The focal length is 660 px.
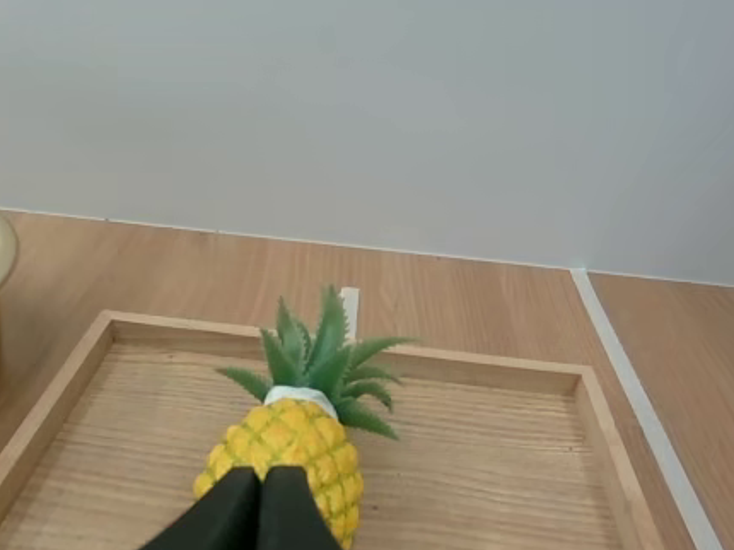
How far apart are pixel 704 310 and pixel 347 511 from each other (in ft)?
1.148

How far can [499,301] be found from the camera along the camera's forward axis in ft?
1.459

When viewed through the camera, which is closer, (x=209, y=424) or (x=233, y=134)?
(x=209, y=424)

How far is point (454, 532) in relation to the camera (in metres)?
0.263

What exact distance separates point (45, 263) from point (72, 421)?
0.172m

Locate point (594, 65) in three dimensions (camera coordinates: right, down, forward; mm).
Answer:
(139, -127, 417)

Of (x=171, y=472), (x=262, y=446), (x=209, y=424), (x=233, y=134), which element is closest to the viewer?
(x=262, y=446)

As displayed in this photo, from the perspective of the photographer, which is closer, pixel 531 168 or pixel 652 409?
pixel 652 409

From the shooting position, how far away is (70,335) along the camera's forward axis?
0.364m

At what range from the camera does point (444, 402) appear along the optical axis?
33.4cm

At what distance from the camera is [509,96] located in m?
0.429

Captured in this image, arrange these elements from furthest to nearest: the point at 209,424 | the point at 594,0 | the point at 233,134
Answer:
the point at 233,134
the point at 594,0
the point at 209,424

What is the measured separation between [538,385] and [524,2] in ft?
0.730

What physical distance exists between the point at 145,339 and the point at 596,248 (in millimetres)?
321

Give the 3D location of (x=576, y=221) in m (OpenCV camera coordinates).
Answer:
(0.147, -0.037, 0.476)

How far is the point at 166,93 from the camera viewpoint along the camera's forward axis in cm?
43.7

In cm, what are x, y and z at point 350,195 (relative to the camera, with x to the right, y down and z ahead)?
(-1.2, -5.6, 47.2)

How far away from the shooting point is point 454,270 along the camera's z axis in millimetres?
475

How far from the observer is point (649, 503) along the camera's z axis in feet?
0.986

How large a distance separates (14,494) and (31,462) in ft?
0.053

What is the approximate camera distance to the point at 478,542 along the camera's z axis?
0.260 meters

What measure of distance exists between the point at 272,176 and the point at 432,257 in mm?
129

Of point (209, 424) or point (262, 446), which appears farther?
point (209, 424)
